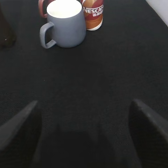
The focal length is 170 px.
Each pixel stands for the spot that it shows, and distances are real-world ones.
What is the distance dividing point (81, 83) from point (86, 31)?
14.0 centimetres

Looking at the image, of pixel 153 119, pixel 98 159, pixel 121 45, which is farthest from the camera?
pixel 121 45

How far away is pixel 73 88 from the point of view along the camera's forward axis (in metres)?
0.301

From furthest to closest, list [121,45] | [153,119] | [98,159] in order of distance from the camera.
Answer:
[121,45], [98,159], [153,119]

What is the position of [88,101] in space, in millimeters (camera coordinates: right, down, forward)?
(8, 28, 286)

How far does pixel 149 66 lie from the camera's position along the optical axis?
0.316m

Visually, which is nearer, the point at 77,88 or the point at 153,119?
the point at 153,119

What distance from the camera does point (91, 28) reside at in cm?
38.1

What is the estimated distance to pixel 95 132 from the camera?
0.258 m

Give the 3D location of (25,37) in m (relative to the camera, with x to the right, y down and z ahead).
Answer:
(-0.128, -0.103, 0.381)

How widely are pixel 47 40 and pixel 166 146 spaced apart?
0.338m

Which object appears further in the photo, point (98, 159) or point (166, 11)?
point (166, 11)

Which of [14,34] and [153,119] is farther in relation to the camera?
[14,34]

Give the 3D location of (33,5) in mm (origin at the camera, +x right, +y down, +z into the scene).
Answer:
(-133, -204, 447)

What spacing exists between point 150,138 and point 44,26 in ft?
0.936

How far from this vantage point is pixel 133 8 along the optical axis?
0.416 metres

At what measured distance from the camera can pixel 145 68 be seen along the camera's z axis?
0.314 metres

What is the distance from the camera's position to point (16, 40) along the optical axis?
0.378 meters

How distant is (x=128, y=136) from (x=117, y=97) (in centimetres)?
6.6

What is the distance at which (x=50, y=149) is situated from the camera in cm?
25.0

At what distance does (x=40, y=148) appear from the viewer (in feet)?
0.824

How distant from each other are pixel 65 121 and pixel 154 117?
0.651 feet

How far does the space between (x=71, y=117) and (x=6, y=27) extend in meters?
0.230
